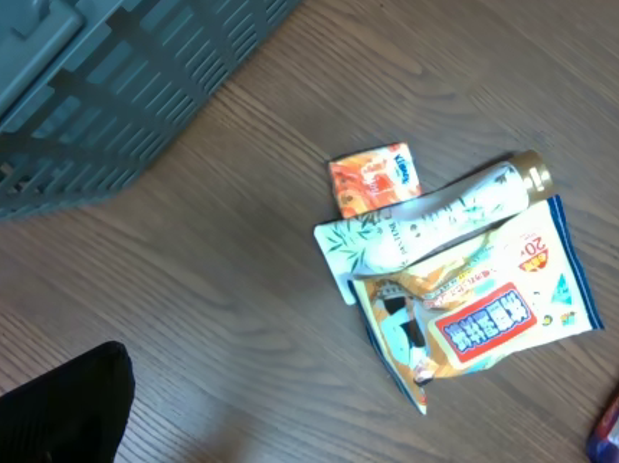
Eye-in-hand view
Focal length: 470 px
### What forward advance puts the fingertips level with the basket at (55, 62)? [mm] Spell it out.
One hundred twenty-eight millimetres

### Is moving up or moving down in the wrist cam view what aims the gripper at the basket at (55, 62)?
Up

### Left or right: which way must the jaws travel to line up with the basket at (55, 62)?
Left

